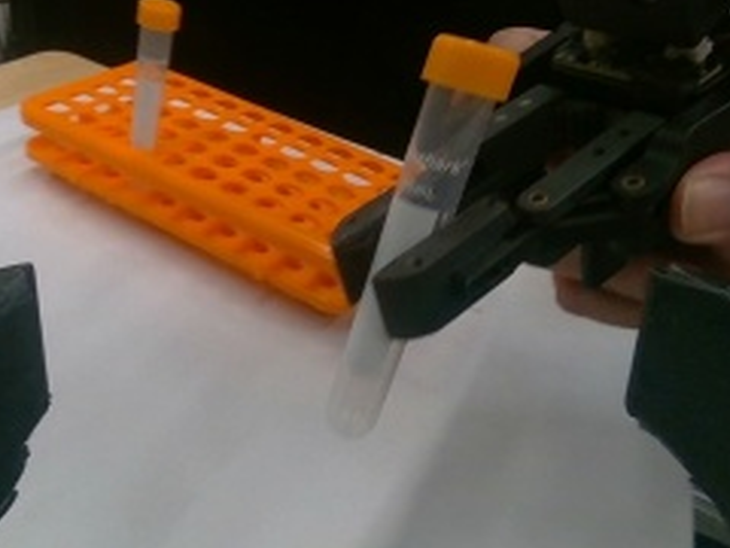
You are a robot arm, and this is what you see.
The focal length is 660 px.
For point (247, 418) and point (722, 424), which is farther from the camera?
point (247, 418)
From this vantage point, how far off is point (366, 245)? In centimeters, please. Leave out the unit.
18.5
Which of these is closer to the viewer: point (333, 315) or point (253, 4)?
point (333, 315)
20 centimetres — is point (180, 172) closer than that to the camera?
nope
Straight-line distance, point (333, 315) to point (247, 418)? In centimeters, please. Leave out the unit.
9.3
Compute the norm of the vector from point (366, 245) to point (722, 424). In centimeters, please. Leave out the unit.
11.1
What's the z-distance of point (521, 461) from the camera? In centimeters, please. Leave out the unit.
32.3
